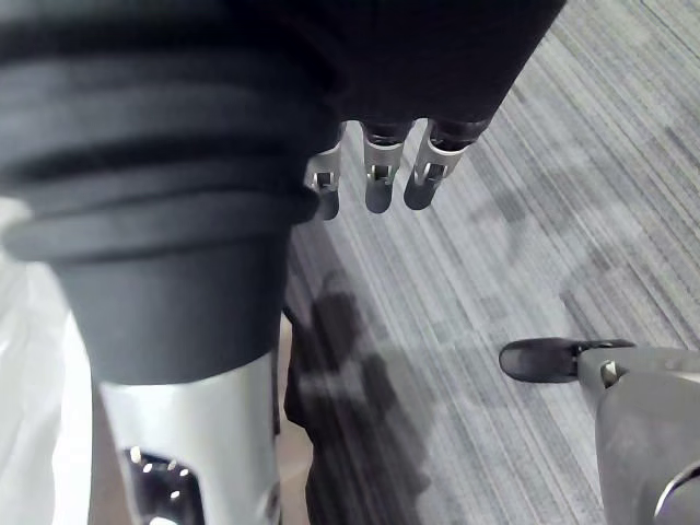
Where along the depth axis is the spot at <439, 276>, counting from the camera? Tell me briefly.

Estimated at 62.0 centimeters.

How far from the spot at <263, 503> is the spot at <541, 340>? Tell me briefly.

Close to 56.1 centimeters.

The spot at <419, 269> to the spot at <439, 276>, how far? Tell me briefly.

That's roughly 3.9 centimeters.

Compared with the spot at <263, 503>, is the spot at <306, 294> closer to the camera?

No

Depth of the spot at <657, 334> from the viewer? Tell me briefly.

48.1 centimeters.

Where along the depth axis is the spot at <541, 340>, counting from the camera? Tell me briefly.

Somewhere near 51.7 centimeters.

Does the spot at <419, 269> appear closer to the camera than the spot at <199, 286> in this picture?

No

